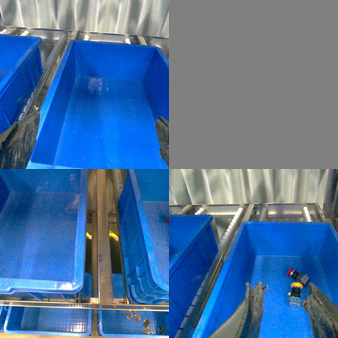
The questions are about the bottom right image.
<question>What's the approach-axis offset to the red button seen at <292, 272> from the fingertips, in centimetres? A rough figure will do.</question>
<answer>34</answer>
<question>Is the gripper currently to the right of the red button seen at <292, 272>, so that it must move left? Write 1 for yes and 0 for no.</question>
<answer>0</answer>
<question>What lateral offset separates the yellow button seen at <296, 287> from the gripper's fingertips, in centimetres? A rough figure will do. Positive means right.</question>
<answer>+7</answer>
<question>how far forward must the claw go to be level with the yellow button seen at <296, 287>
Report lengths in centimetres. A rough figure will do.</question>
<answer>27</answer>
